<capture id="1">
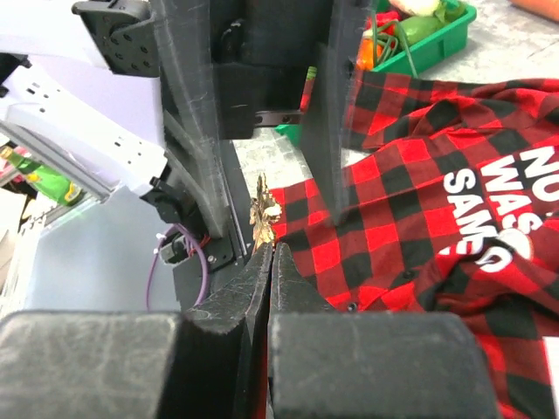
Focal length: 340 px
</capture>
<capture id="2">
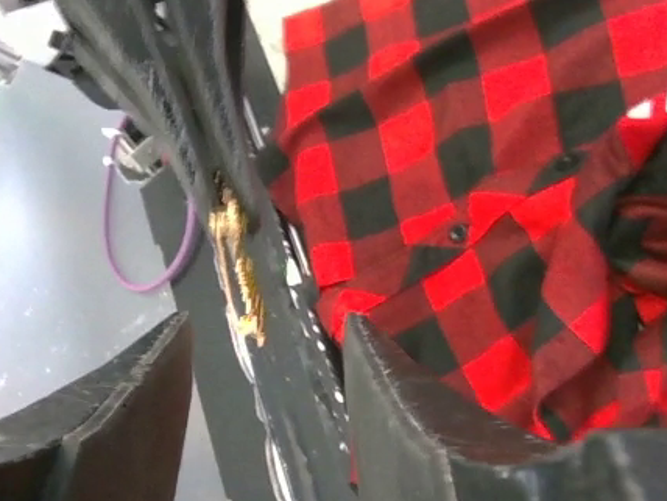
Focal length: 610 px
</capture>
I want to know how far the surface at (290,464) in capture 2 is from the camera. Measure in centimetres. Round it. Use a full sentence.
The picture puts the surface at (290,464) in capture 2 at a depth of 42cm.
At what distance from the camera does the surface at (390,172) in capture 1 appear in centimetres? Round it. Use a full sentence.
The surface at (390,172) in capture 1 has a depth from the camera of 50cm.
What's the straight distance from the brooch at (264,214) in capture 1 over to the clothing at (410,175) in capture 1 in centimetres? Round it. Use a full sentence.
The clothing at (410,175) in capture 1 lies at a distance from the brooch at (264,214) in capture 1 of about 38cm.
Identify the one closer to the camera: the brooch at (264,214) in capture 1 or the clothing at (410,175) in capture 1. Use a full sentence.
The brooch at (264,214) in capture 1 and the clothing at (410,175) in capture 1 differ in depth, and the closer of them is the brooch.
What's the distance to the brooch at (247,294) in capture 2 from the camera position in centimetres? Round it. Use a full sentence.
Relative to the camera, the brooch at (247,294) in capture 2 sits at a depth of 15cm.
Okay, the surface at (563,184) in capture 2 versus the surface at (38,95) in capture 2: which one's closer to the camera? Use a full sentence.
Between the surface at (563,184) in capture 2 and the surface at (38,95) in capture 2, the one more in the foreground is the surface at (563,184) in capture 2.
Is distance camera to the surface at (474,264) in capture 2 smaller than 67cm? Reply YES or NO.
YES
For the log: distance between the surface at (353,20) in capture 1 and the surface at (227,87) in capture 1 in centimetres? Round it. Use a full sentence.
The distance separating the surface at (353,20) in capture 1 and the surface at (227,87) in capture 1 is roughly 8cm.
